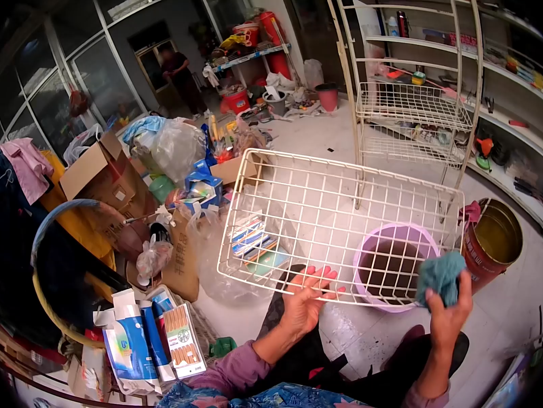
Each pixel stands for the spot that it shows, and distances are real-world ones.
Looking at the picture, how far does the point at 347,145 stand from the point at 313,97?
1.029 metres

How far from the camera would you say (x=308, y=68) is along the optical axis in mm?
2011

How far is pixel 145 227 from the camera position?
992mm

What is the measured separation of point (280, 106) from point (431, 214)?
6.630 feet

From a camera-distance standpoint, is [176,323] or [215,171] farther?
[215,171]

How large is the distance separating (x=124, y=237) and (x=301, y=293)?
0.939 metres

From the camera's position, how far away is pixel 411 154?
2.464 feet

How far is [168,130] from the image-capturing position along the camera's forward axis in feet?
3.928

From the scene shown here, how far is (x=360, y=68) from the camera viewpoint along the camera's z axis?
1252 mm

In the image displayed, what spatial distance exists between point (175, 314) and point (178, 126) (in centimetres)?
112.6

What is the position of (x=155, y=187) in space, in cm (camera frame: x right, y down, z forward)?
(-97.0, -13.7, 155.8)

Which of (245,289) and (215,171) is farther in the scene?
(215,171)

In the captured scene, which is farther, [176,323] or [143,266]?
[143,266]

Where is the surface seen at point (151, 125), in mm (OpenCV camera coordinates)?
(-970, -626, 1399)

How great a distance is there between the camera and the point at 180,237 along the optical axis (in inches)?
43.41

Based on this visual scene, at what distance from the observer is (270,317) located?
1.406ft

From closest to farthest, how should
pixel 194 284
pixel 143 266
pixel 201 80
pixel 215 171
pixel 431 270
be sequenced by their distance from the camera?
pixel 431 270, pixel 143 266, pixel 194 284, pixel 215 171, pixel 201 80

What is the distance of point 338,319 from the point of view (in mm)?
747

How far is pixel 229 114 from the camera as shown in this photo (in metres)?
2.676

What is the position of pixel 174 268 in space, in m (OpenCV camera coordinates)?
(-0.488, 0.330, 0.943)

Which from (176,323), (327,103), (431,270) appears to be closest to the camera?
(431,270)

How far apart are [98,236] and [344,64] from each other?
178.3 cm

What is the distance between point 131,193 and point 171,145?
41.1 centimetres
